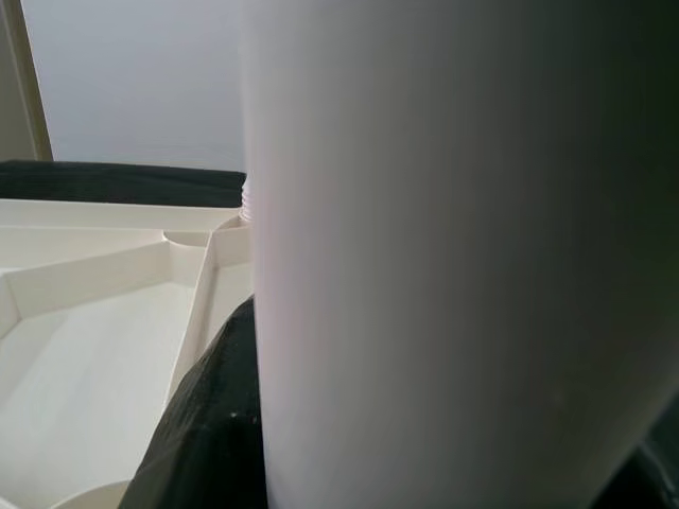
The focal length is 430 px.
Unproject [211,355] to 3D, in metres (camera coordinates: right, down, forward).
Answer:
(-0.022, 0.018, 0.072)

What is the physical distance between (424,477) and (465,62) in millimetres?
56

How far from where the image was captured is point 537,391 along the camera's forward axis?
5.8cm

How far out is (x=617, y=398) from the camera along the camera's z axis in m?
0.061

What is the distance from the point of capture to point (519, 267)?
5.3 centimetres

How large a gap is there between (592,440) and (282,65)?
68mm

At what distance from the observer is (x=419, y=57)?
49 millimetres

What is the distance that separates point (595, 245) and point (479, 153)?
0.019 m

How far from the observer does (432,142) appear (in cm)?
5.0

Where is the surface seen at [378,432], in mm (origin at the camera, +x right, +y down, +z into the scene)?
(5, 26, 61)

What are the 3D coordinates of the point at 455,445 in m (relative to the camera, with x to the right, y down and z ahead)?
(0.016, 0.027, 0.060)

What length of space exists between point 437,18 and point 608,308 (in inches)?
1.64

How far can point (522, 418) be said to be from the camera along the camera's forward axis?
5.9cm

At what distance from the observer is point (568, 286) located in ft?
0.177

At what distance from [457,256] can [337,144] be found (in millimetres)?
20

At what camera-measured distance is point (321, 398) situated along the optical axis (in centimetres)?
6.2

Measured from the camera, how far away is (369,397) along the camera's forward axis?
2.35 inches
